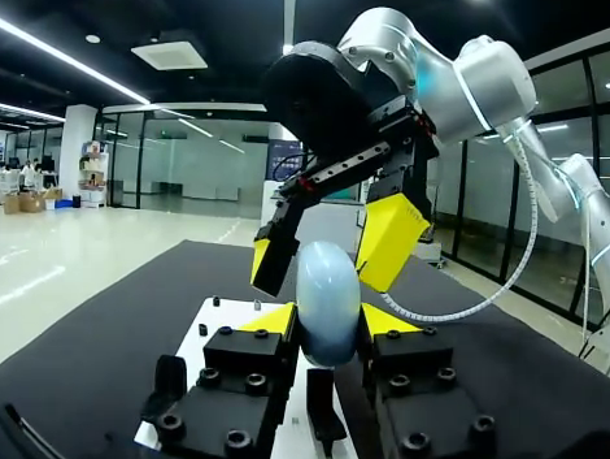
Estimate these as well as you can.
[INFO] closest to lens, the point at 444,219 or the case at pixel 330,293: case at pixel 330,293
[INFO] the point at 140,90 depth from viewpoint (inches): 149.6
[INFO] far object the point at 504,367 vs the point at 194,118: point at 194,118
[INFO] camera range to the point at 523,16 (inches): 49.8
[INFO] far object the point at 207,282 vs the point at 393,221: point at 207,282
